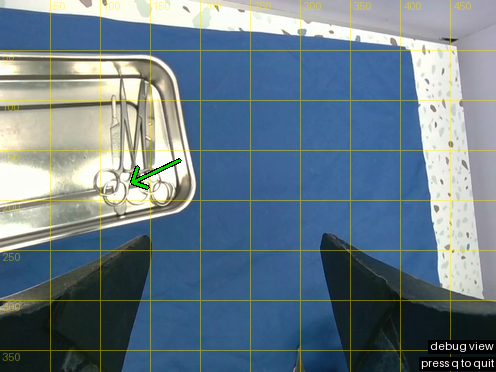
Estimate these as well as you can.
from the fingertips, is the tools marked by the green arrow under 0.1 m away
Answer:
No.
